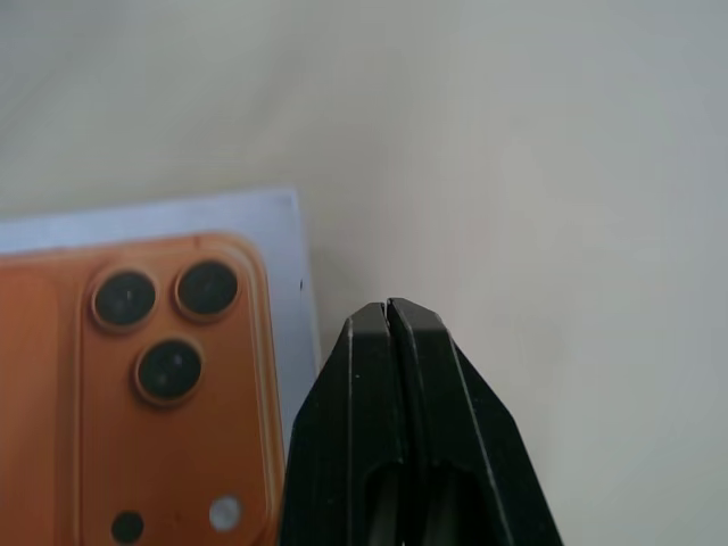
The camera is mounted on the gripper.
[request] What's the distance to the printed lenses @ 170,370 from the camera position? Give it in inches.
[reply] ~4.2in
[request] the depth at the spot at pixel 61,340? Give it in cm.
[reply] ~10.8cm
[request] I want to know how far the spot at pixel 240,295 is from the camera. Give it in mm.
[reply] ~121mm
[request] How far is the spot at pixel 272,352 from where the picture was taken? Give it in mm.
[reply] ~115mm
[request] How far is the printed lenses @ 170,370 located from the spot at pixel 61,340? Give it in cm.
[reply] ~2.8cm
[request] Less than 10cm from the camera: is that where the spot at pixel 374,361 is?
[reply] Yes
